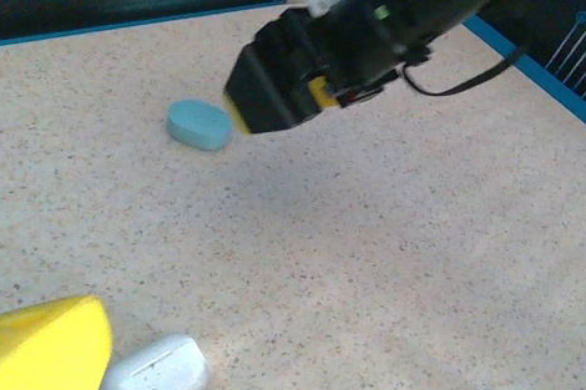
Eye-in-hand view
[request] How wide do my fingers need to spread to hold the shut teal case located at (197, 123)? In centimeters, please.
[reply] 6.0 centimetres.
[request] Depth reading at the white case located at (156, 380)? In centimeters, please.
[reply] 29.3 centimetres.
